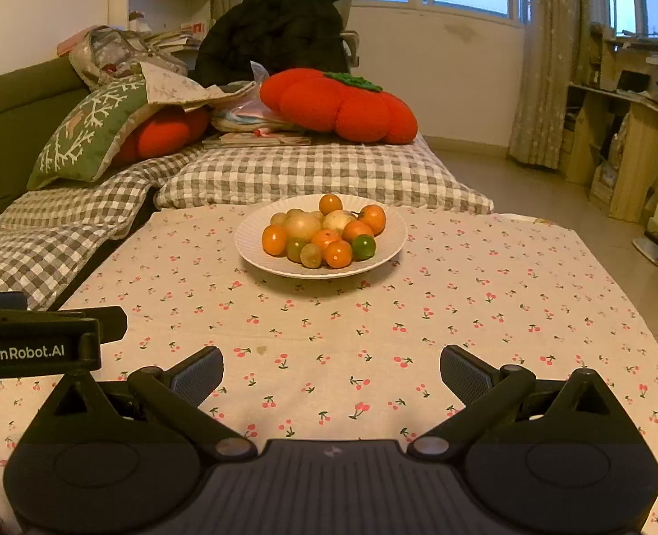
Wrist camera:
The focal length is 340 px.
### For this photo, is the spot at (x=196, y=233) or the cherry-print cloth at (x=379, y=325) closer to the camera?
cherry-print cloth at (x=379, y=325)

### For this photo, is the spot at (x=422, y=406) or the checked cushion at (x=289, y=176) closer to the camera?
spot at (x=422, y=406)

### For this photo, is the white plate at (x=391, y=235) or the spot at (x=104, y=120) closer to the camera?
white plate at (x=391, y=235)

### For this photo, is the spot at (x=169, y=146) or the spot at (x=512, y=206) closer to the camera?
spot at (x=169, y=146)

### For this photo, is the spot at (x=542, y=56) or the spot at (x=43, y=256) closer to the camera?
spot at (x=43, y=256)

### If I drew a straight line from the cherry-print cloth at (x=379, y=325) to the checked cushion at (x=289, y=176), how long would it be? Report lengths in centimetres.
33.6

